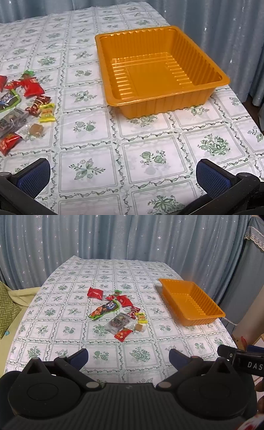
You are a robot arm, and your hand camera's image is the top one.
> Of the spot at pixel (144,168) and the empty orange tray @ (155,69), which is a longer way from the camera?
empty orange tray @ (155,69)
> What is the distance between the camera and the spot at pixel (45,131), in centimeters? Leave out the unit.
38.0
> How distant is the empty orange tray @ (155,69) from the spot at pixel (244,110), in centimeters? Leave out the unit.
22.3
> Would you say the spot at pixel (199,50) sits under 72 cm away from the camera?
Yes.
